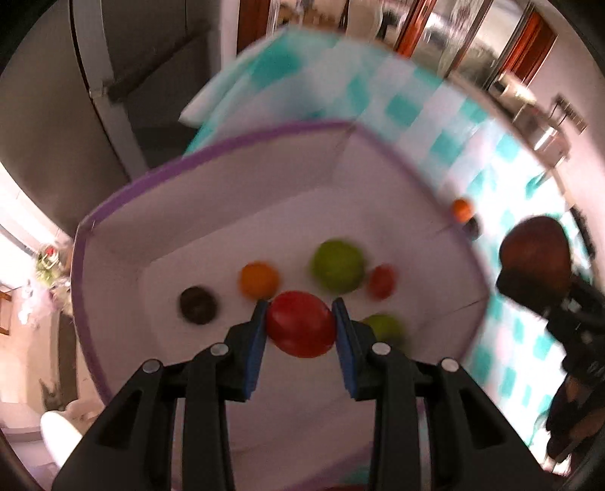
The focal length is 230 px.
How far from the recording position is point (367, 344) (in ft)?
0.294

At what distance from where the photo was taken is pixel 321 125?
0.707ft

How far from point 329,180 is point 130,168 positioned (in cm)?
42.4

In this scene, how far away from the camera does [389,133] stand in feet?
1.158

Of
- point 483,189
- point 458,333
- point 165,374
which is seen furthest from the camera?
point 483,189

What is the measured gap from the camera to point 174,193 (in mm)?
181

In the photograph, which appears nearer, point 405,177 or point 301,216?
point 405,177

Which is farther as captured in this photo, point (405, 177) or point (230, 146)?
point (405, 177)

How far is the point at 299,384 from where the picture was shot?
0.686 feet

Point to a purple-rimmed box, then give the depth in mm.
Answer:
(212, 159), 181 mm

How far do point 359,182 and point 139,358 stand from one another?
0.307 meters

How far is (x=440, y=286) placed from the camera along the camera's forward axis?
0.751 feet

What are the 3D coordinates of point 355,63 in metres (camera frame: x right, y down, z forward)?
(0.072, -0.252, 0.236)

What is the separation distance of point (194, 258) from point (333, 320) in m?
0.194

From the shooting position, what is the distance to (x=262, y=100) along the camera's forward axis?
0.190 meters

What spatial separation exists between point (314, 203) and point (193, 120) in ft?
0.617

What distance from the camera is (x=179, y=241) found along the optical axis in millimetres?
237

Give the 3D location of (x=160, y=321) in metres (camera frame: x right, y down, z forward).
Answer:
(-0.152, 0.078, 0.207)
